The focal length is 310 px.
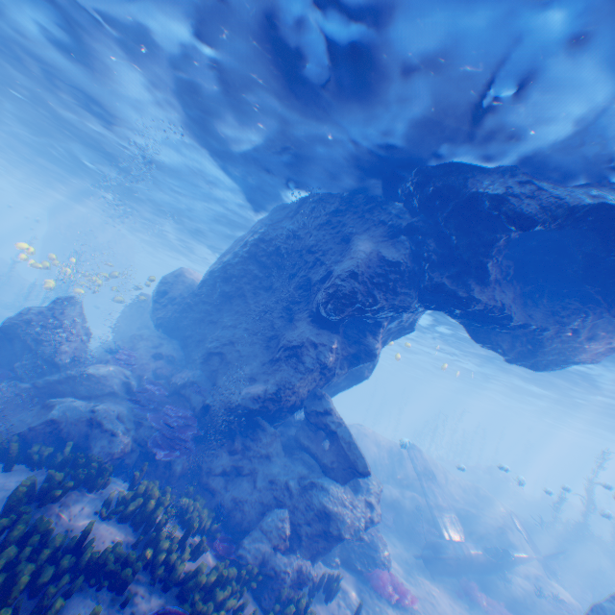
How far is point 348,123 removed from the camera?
838 centimetres

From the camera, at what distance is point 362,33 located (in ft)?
19.9

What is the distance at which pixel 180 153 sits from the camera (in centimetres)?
1380

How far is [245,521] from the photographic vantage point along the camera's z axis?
9.28 m

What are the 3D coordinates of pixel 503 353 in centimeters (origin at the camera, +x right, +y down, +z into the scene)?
(745, 174, 1172)

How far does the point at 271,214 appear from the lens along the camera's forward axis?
14.0 meters

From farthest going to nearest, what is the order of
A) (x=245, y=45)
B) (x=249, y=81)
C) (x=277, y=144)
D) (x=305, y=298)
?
(x=305, y=298)
(x=277, y=144)
(x=249, y=81)
(x=245, y=45)

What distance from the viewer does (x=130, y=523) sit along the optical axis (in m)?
6.95

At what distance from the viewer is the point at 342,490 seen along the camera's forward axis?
10.1m

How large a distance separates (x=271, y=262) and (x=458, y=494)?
2227 cm

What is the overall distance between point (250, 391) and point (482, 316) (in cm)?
826

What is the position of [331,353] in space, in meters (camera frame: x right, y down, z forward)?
(0.87, 1.68, 11.34)

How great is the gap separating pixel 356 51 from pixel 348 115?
66.7 inches

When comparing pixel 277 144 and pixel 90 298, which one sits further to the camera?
pixel 90 298

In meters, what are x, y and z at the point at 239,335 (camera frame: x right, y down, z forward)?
(-2.88, 1.20, 13.05)

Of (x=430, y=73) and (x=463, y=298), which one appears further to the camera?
(x=463, y=298)

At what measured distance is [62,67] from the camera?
1116 cm

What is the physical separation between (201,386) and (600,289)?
43.5 feet

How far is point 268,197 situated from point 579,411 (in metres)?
41.0

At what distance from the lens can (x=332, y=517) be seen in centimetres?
953

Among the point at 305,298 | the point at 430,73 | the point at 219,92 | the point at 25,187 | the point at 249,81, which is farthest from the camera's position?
the point at 25,187

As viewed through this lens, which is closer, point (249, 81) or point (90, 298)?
point (249, 81)

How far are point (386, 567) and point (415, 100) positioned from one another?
1527 centimetres
